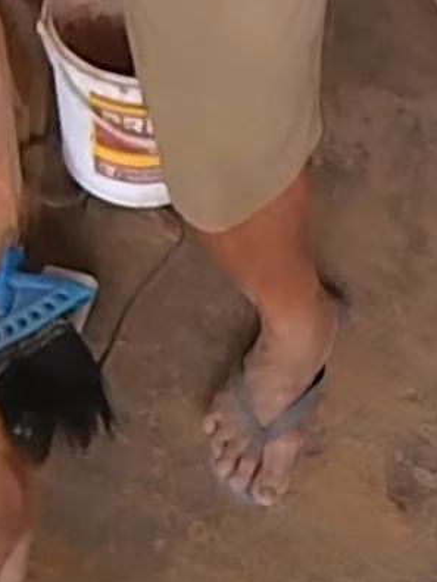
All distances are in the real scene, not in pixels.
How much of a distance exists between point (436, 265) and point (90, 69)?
0.426 m

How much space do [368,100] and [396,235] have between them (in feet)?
0.622

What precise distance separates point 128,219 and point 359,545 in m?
0.464

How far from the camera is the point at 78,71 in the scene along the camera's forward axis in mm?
965

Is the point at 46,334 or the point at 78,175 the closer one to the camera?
the point at 46,334

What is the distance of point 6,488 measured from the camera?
510 millimetres

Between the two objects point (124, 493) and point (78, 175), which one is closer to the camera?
point (124, 493)

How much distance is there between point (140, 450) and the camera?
3.144 ft

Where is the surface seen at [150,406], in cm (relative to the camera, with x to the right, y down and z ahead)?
(-7.2, 12.4, 98.5)

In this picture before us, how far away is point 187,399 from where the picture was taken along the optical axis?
983 mm

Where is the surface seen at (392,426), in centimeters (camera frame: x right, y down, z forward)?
(18.3, 14.3, 95.0)

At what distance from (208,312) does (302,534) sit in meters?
0.283

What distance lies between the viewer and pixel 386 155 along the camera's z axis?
3.741 ft

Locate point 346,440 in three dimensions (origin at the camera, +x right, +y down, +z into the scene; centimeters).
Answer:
(13.4, 15.6, 94.5)

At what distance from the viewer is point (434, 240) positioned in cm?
107.2

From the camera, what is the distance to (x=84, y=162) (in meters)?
1.067

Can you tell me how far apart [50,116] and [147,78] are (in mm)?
588

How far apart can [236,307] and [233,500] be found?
232 millimetres

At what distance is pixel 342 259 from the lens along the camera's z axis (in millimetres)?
1061

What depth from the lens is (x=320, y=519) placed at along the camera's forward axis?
90.5 centimetres
